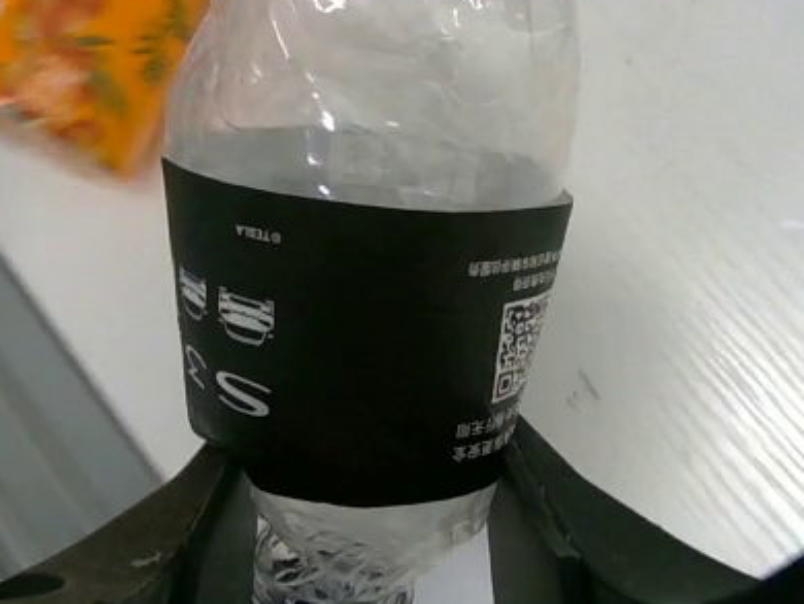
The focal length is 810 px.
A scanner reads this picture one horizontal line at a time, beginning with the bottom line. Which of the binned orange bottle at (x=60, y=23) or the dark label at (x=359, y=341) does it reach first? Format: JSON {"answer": "the dark label"}
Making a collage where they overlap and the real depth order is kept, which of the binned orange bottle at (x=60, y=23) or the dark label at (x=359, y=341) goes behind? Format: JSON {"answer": "the binned orange bottle"}
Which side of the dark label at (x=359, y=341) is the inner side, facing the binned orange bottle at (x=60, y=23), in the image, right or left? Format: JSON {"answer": "left"}
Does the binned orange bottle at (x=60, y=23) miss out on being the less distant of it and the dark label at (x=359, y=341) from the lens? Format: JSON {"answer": "yes"}
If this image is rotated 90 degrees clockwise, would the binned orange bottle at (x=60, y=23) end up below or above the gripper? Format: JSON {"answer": "above"}
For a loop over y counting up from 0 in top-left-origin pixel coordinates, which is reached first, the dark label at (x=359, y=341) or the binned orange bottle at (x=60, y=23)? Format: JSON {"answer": "the binned orange bottle"}
